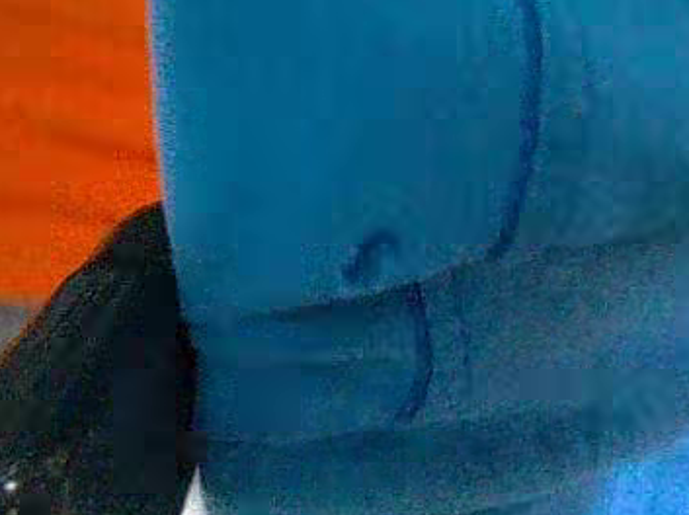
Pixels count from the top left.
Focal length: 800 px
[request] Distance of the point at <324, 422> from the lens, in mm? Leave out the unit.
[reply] 86
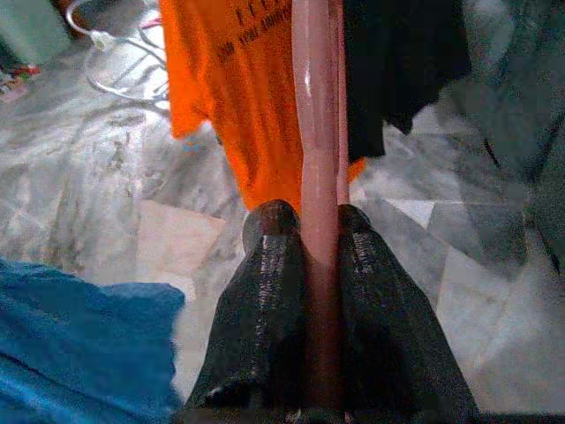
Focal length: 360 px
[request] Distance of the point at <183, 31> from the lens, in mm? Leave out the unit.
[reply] 494
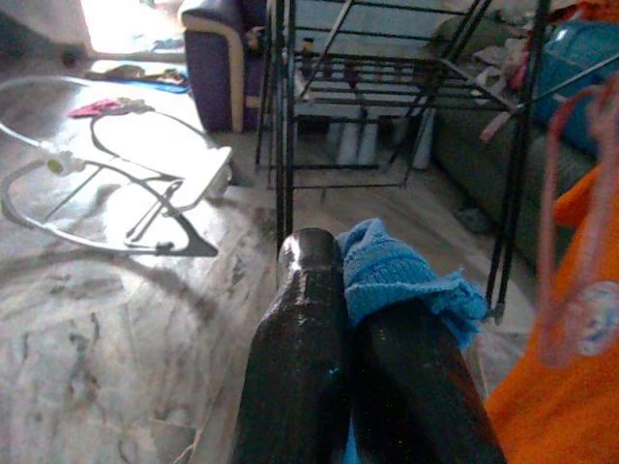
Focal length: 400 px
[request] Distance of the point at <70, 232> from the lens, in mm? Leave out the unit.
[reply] 1095
